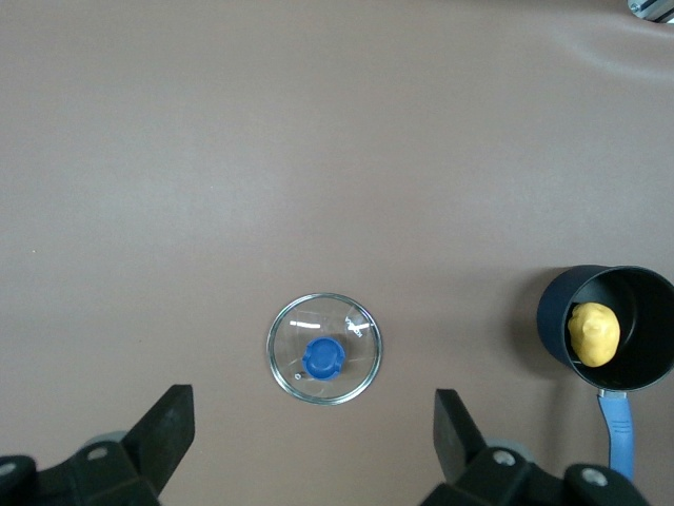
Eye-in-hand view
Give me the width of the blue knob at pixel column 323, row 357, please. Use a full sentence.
A gripper closing on the blue knob at pixel column 323, row 357 needs an opening of about 2.1 inches.

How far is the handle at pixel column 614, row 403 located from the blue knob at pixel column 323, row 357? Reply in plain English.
Straight-line distance, the handle at pixel column 614, row 403 to the blue knob at pixel column 323, row 357: 15.6 inches.

